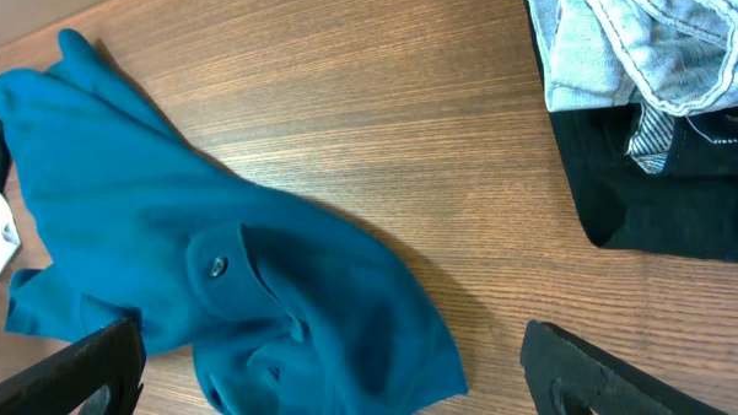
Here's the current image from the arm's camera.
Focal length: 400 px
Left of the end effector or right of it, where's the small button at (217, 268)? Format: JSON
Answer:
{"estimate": "left"}
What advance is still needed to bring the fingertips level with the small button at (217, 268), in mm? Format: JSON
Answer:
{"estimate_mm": 100}
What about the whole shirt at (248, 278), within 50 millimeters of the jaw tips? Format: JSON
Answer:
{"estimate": false}
